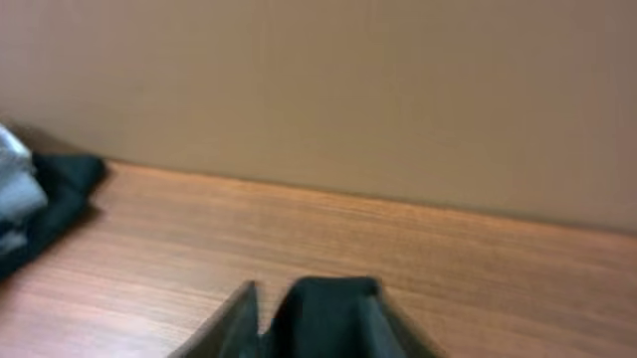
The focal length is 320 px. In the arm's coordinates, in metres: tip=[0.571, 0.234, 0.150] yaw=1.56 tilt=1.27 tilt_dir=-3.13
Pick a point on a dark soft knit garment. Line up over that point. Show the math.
Dark soft knit garment: at (70, 174)
Where the gripper would land: below the image
Error right in the image: about -0.282 m
Error up in the image: about 0.217 m
Image right, in the arm's axes = (cos(yaw), sin(yaw)) = (cos(1.56), sin(1.56)) = (0.011, 1.000)
Image up, in the arm's axes = (-sin(yaw), cos(yaw)) = (-1.000, 0.011)
Move = error right * image right + error up * image up = -0.282 * (0.011, 1.000) + 0.217 * (-1.000, 0.011) = (-0.220, -0.280) m
New position = tip + move = (0.571, 0.234) + (-0.220, -0.280) = (0.351, -0.046) m
Distance to move = sqrt((-0.220)^2 + (-0.280)^2) = 0.356 m
Lined up to begin with (within 0.02 m)? 0.356 >= 0.02, so no
